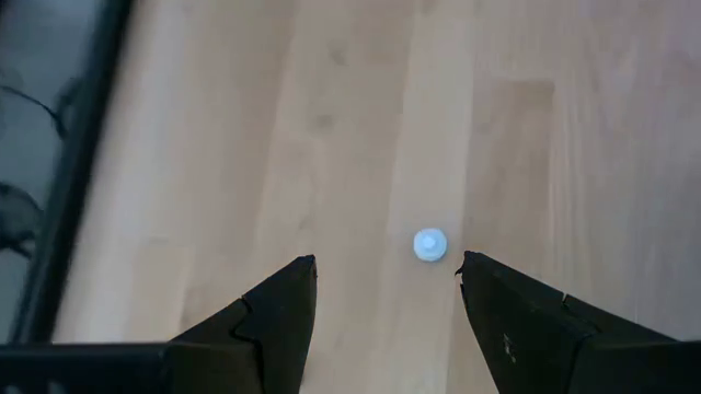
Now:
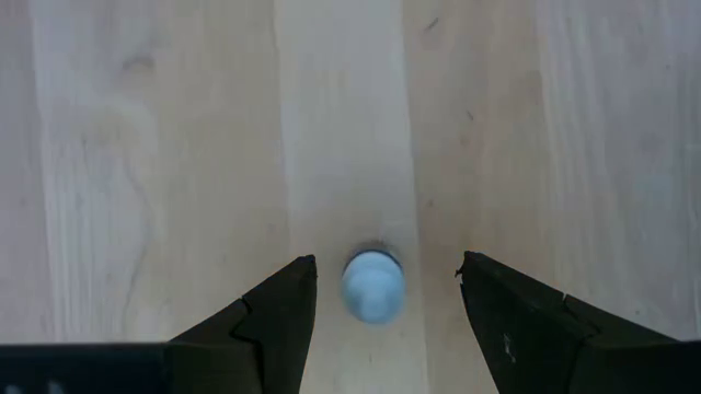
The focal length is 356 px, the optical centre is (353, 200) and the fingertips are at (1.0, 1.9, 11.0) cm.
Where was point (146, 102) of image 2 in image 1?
[325, 142]
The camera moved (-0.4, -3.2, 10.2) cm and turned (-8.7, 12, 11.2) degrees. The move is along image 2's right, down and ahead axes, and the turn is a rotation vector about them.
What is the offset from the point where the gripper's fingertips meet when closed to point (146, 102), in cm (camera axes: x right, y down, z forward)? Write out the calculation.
In image 1: (325, 142)
Lens distortion: small
Corrected for the turn = (325, 142) rotated by (8.7, -12, -11.2) degrees = (228, 96)
Shift in x = 228 - 146 = 82 px
Pixels from centre = 228 - 353 = -125 px
Depth = (focal length * move right - pixels from centre * move ahead) / shift = (356 * (-0.4) - (-125) * 10.2) / 82 = (-142.4 - (-1275)) / 82 = 1132.6 / 82 = 13.8 cm
Right of the camera = (x - centre x) * depth / focal length = (146 - 353) * 13.8 / 356 = -8.0 cm
Down from the camera = (y - centre y) * depth / focal length = (102 - 200) * 13.8 / 356 = -3.8 cm
From the fingertips = (right, down, depth) - fingertips = (-8.0, -3.8, 13.8) - (1.0, 1.9, 11.0) = (-9.0, -5.7, 2.8) cm
If I closed now, would that point be between the fingertips? no
